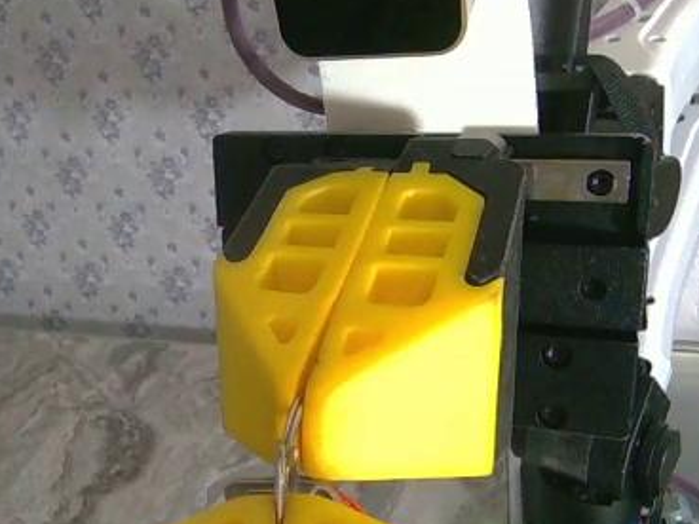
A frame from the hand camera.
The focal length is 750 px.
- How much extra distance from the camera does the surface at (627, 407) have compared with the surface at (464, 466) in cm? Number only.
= 5.4
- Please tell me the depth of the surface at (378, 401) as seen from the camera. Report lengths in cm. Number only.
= 10.8
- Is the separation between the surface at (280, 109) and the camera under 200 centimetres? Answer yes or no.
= Yes
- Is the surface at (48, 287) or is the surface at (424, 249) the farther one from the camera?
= surface at (48, 287)
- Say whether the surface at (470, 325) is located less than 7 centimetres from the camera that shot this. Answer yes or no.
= No
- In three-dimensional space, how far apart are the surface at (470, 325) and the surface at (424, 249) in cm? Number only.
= 2.3
